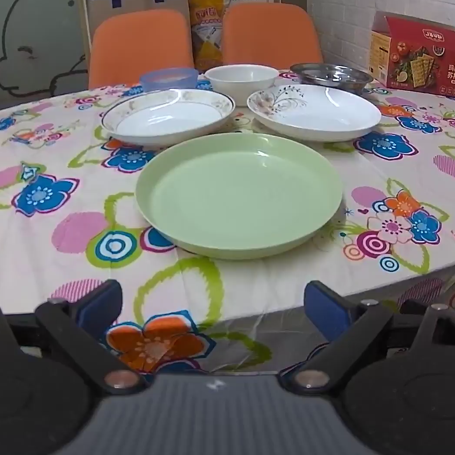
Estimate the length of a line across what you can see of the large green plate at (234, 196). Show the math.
Real size ≈ 17.6 cm
Opposite edges: (136, 196), (342, 196)
Apparent size = 342 - 136 = 206 px
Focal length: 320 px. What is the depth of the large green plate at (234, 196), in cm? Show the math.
Distance from the camera = focal length * real size / apparent size = 320 * 17.6 / 206 = 27.3 cm
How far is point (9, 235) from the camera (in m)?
0.258
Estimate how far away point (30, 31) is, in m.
1.256
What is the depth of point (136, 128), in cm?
42.3
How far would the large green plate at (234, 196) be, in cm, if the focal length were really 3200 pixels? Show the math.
Distance from the camera = focal length * real size / apparent size = 3200 * 17.6 / 206 = 273.4 cm
